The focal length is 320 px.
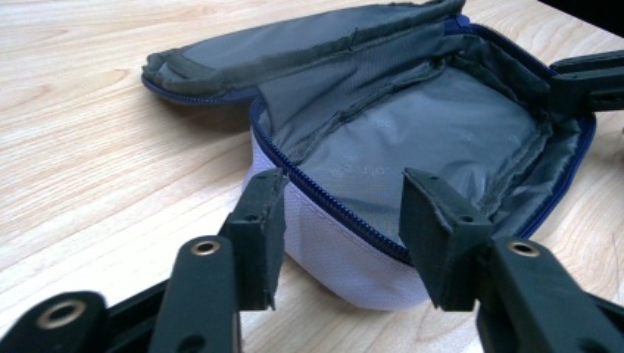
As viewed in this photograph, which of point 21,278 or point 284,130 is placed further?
point 284,130

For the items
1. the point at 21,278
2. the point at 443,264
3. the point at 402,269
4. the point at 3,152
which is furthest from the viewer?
the point at 3,152

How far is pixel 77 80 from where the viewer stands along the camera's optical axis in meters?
0.192

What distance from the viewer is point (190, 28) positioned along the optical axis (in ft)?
0.819

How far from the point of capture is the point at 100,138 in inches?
6.54

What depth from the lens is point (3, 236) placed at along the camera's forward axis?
0.417ft

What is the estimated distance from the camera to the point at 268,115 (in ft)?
0.561

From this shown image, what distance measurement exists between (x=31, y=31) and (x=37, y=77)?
0.055 metres

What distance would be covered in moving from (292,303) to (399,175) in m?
0.091

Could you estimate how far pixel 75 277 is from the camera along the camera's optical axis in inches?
4.78

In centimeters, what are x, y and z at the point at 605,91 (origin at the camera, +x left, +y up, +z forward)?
(-17.2, 5.0, 18.6)

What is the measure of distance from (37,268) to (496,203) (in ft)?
0.692

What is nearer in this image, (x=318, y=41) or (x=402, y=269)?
(x=402, y=269)

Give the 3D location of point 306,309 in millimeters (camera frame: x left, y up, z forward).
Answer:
(2, -53, 127)

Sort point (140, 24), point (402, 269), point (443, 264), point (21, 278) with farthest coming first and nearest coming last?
point (140, 24) → point (21, 278) → point (402, 269) → point (443, 264)

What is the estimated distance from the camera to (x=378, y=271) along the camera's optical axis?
9.9 cm

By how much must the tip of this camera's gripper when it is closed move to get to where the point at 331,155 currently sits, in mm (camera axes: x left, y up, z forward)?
(-2, 20, 68)

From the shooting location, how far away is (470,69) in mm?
250

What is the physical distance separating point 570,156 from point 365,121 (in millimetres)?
118

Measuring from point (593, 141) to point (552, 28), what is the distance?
21.6 cm

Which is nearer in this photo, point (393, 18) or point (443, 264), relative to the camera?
point (443, 264)

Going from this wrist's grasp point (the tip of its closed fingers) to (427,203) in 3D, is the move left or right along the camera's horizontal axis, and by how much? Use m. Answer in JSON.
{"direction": "right", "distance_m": 0.020}

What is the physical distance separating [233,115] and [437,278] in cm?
15.3

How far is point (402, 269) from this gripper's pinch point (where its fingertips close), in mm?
32

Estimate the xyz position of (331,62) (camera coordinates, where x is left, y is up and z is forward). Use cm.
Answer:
(-1.2, 6.8, 19.0)

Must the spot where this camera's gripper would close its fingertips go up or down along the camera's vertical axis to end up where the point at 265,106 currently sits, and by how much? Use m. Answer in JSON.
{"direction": "up", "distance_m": 0.044}

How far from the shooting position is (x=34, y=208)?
0.447 feet
